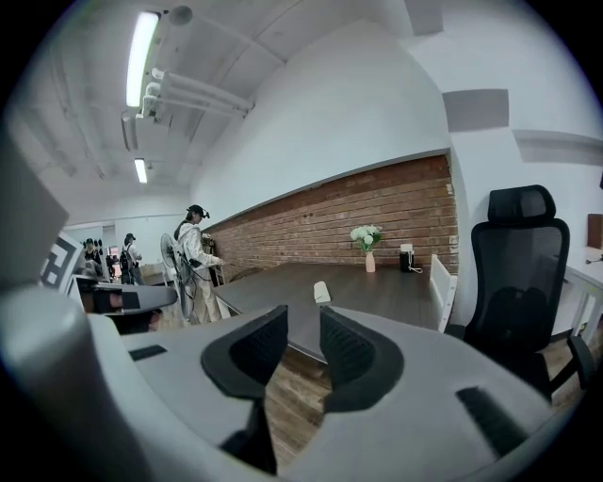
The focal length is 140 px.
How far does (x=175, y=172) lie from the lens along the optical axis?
295.5 centimetres

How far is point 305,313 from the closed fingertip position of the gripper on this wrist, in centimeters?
46.1

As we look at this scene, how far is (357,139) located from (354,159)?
13.8 cm

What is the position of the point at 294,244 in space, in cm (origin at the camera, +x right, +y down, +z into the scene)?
(-7.5, 8.0, 142.5)

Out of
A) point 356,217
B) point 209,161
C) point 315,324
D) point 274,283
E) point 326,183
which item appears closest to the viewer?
point 315,324

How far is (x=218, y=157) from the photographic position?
7.312 ft

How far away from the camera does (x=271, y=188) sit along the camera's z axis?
1.346 meters

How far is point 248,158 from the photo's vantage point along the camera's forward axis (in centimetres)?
157.0

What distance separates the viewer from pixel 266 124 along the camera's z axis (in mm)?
1314

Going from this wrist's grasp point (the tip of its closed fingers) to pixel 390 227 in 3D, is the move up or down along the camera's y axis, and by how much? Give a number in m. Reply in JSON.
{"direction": "up", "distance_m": 0.113}

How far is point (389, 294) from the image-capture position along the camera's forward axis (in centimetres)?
52.1

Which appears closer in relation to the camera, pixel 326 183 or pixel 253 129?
pixel 326 183

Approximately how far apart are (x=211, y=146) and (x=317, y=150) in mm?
2801

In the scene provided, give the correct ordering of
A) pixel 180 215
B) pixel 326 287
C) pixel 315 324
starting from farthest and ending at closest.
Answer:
pixel 180 215, pixel 326 287, pixel 315 324

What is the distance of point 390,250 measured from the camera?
0.871 metres

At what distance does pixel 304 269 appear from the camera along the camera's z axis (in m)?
1.113

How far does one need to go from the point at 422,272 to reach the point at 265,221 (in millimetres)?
1581

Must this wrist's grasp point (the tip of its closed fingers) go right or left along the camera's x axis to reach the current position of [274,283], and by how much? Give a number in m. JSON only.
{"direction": "left", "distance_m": 0.168}

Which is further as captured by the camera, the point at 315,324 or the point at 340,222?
the point at 340,222

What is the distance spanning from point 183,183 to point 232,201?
351.0 cm

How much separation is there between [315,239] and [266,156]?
3.265 feet

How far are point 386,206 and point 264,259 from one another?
1490 millimetres

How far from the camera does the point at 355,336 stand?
0.065 meters

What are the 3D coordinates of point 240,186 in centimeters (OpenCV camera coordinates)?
(-80.2, -65.1, 173.1)

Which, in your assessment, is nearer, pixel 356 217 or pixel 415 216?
pixel 415 216

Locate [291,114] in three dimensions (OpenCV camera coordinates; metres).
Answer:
(-0.095, -1.132, 1.080)

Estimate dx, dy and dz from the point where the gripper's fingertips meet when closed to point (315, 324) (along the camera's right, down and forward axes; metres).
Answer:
(0.051, 0.240, 0.322)
